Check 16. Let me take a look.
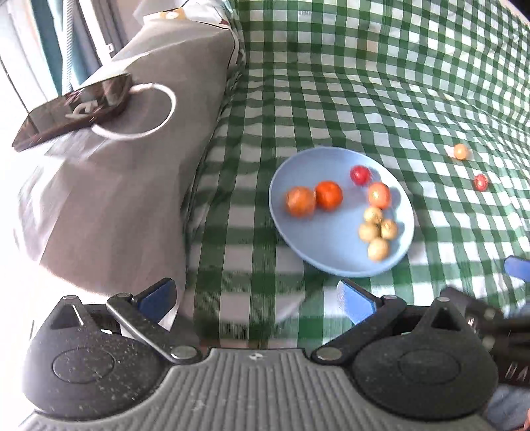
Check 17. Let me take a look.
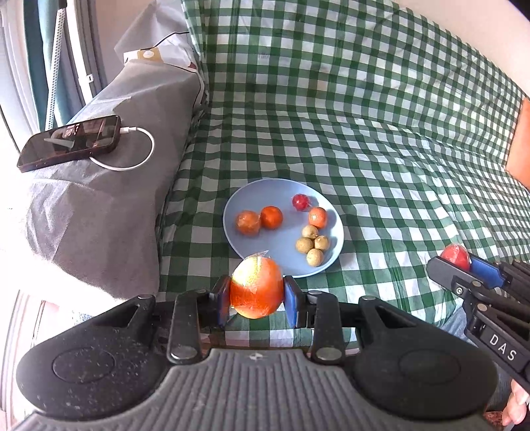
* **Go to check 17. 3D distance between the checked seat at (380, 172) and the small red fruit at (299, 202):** 27.5 centimetres
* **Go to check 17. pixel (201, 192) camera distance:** 43.7 centimetres
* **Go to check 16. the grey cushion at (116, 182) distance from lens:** 18.3 centimetres
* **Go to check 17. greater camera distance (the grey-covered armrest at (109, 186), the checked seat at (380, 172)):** The checked seat
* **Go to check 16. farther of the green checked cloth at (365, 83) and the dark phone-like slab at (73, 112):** The green checked cloth
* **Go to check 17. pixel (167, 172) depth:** 37.3 centimetres
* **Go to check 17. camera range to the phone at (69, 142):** 24.2 centimetres
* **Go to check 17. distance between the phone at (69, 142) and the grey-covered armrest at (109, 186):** 9.7 centimetres
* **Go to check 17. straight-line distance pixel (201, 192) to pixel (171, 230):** 9.5 centimetres
